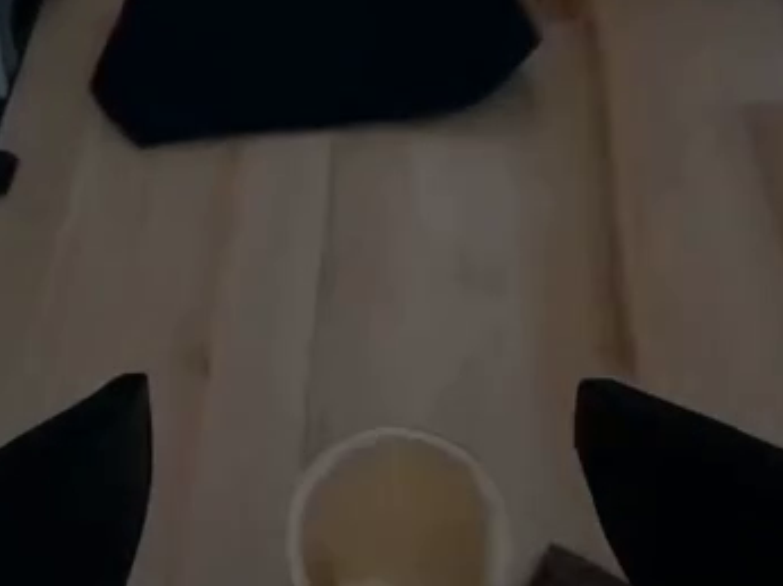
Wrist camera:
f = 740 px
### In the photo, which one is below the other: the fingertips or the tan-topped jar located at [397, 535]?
the tan-topped jar located at [397, 535]

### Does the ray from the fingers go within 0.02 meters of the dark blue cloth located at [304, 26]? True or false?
false

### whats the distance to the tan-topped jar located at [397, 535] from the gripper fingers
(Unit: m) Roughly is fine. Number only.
0.09

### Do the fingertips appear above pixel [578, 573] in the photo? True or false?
true

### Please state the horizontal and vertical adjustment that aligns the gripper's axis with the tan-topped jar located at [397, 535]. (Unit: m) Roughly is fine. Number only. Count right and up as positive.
(0.01, -0.07)

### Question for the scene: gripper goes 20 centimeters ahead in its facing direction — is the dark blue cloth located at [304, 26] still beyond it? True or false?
true

